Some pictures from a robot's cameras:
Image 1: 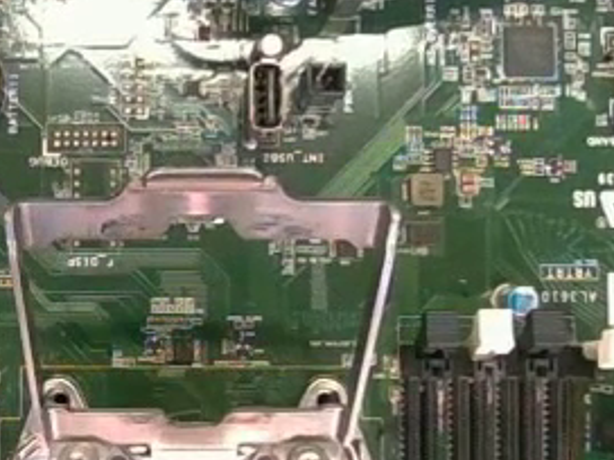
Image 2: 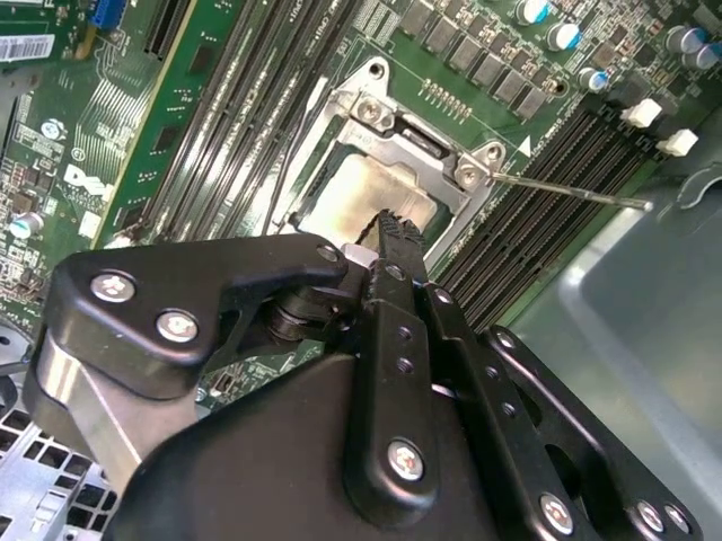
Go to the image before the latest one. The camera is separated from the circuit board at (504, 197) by 19.9 cm.
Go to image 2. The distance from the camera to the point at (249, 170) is 17.7 cm.
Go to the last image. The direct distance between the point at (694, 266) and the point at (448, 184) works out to 9.1 cm.
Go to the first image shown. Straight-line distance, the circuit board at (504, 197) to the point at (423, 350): 4.0 cm.
